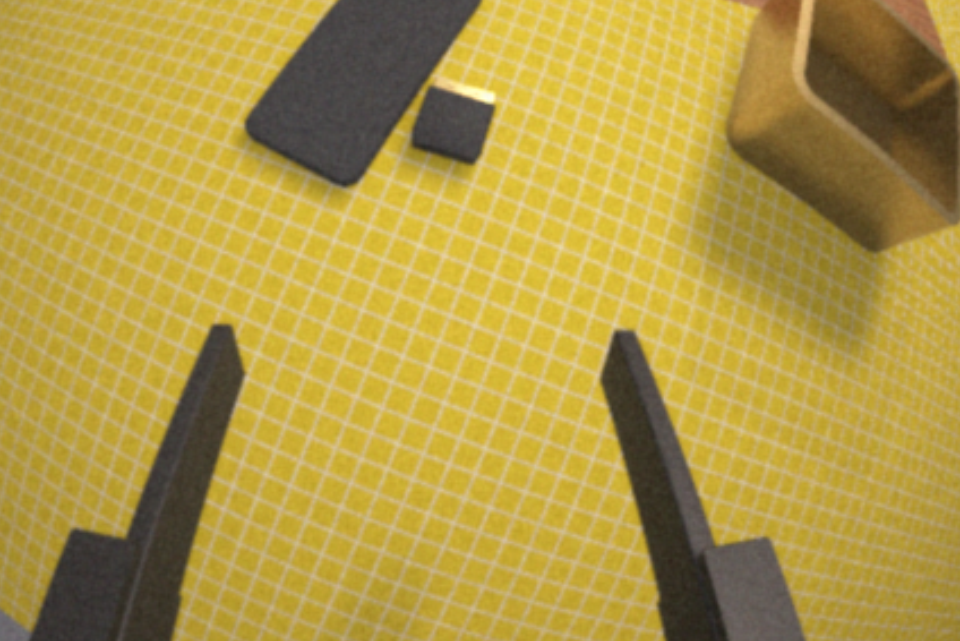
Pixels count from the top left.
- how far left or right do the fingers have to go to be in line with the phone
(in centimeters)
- 3.2 cm to the left
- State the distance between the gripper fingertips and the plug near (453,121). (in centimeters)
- 14.2 cm
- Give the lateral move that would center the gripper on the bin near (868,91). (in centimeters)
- 31.4 cm to the right
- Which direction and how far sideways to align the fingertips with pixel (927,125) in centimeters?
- 32.7 cm to the right
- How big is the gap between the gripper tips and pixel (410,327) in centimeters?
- 9.4 cm
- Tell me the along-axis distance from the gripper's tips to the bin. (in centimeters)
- 19.6 cm
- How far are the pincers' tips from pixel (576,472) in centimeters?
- 13.0 cm
